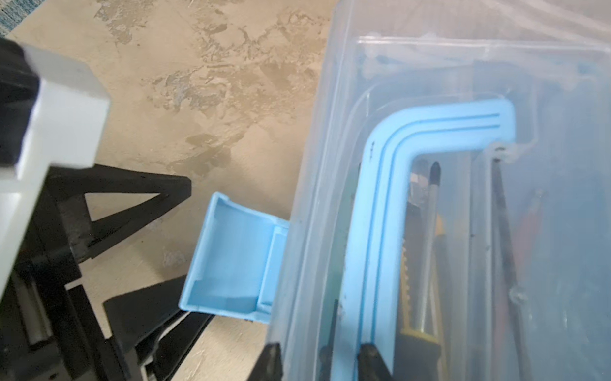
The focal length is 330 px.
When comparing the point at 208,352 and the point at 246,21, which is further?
the point at 246,21

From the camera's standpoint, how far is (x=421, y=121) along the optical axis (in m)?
0.12

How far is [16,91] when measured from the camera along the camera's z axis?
97mm

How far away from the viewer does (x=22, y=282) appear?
14.0 cm

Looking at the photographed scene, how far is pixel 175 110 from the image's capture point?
1.024ft

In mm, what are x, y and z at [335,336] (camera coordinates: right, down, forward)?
(9, 38, 94)

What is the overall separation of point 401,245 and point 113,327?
110 millimetres

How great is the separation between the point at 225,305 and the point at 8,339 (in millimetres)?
72

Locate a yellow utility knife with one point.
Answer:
(409, 276)

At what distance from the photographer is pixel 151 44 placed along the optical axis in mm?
350

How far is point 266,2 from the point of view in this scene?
338 mm

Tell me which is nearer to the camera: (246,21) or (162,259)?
(162,259)

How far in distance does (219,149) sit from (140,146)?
0.255 ft

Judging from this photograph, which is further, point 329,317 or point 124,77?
point 124,77

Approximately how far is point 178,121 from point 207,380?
20.1 centimetres

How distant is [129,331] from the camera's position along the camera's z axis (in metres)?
0.13

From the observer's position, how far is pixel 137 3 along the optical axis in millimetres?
378

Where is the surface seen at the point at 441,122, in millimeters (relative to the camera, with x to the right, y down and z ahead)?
(47, -22, 113)

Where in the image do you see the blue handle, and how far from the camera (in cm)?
(390, 153), 11.4 cm
